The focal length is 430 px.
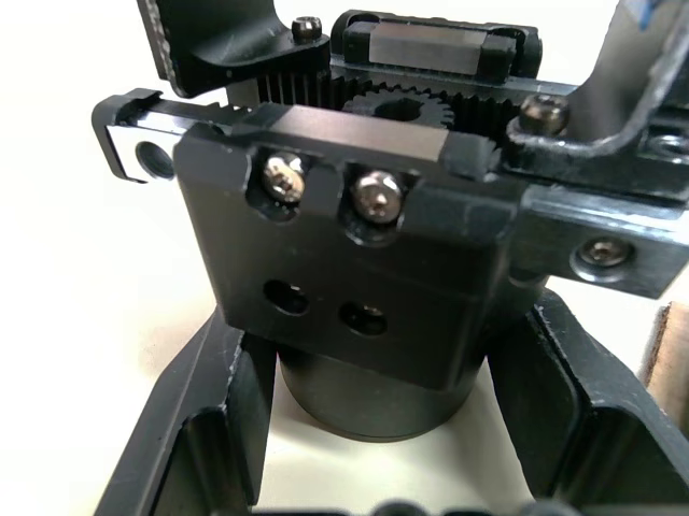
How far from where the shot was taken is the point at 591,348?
6.3 centimetres

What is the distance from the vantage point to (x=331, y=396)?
2.94 inches

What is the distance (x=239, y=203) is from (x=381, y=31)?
4.0 cm

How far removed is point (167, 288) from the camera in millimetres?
110

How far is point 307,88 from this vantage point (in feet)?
0.230

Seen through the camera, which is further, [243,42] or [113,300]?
[113,300]

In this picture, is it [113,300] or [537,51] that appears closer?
[537,51]

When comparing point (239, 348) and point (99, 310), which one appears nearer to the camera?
point (239, 348)

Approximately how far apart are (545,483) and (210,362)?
0.178 feet

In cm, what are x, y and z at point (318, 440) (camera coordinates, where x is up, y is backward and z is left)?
(-3.7, -8.6, 0.5)

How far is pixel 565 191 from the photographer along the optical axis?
0.050m

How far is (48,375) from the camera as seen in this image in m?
0.095

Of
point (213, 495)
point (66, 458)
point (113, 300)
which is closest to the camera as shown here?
point (213, 495)

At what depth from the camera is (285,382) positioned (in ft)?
0.299

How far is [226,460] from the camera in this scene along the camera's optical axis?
62 millimetres

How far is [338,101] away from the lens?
7.0 cm

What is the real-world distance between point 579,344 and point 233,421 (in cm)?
5.3

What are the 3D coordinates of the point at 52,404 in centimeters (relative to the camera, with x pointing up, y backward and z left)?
(-3.2, -9.0, 6.2)

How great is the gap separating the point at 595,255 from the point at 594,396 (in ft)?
0.068

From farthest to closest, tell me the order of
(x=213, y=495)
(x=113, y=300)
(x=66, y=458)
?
(x=113, y=300)
(x=66, y=458)
(x=213, y=495)

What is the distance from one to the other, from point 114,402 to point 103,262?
1.73 inches

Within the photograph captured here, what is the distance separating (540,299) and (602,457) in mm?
24

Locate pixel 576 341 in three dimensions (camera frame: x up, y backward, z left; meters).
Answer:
(-0.013, -0.064, -0.035)
